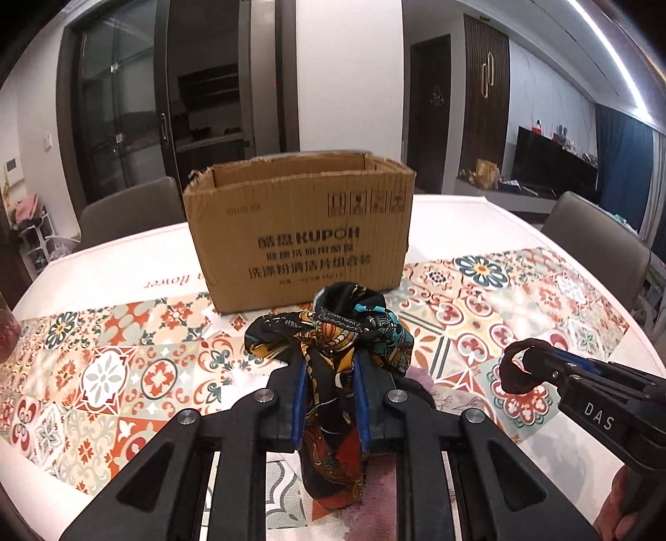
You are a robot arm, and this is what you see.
**What is the distance between the camera and the point at [326, 394] in inches? Round it. Leave out the unit.**
4

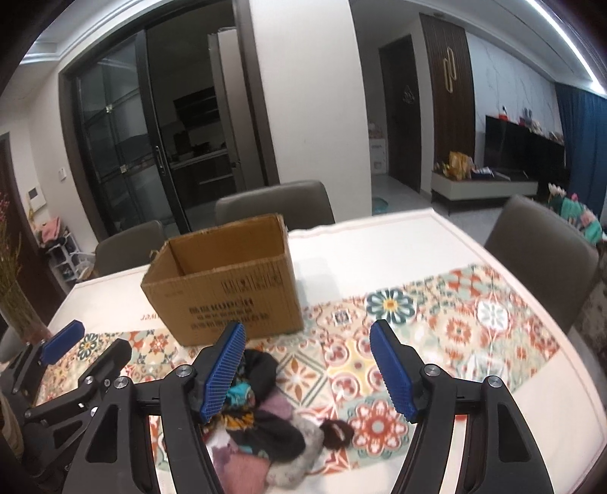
**What is the distance between the camera and the point at [419, 104] in inches? Round it. Leave out the unit.**
80

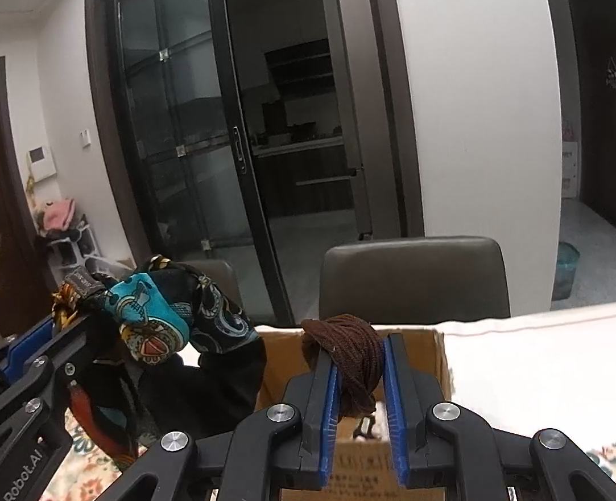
**What is the distance between the camera and the point at [129, 19] in inches? Round it. Leave out the unit.**
55

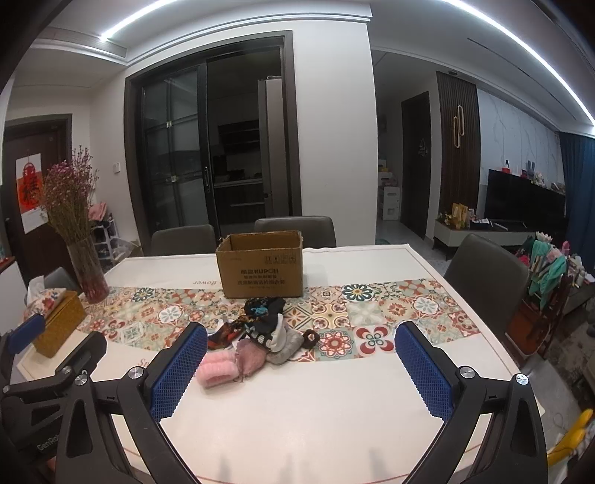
**What is the distance between the camera and the point at [277, 294] in inches? Round it. Leave out the unit.**
25

